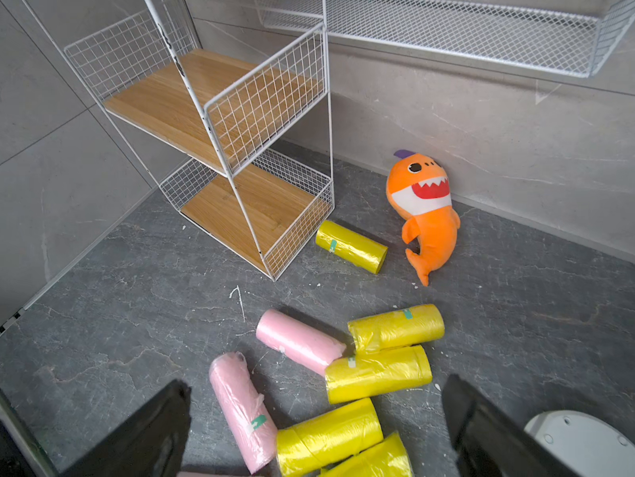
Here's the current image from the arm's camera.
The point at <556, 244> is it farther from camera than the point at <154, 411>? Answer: yep
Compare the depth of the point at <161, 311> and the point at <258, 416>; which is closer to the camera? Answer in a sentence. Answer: Between the point at <161, 311> and the point at <258, 416>, the lens is nearest to the point at <258, 416>.
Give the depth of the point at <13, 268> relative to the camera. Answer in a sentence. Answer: The point at <13, 268> sits 54.9 cm from the camera.
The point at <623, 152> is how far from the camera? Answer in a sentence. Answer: Seen from the camera, the point at <623, 152> lies at a depth of 36.9 cm.
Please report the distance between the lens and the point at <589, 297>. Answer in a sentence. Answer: The point at <589, 297> lies at roughly 43.0 cm from the camera.
